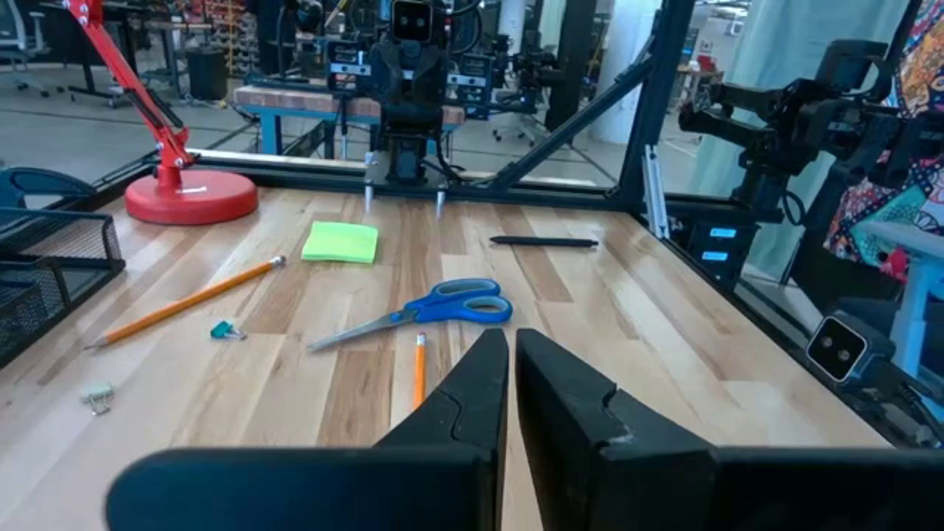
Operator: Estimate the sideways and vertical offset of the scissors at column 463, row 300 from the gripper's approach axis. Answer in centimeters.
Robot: Aligning the claw with the scissors at column 463, row 300 in the end effector's frame takes 2.2 cm left and 12.5 cm down.
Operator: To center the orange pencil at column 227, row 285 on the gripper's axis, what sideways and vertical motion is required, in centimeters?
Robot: The alignment correction needed for the orange pencil at column 227, row 285 in the tool frame is 23.8 cm left and 10.6 cm down.
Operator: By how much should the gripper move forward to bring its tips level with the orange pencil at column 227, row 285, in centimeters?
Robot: Approximately 30.7 cm.
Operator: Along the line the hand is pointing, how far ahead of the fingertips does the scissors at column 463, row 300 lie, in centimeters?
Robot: Looks like 31.6 cm.
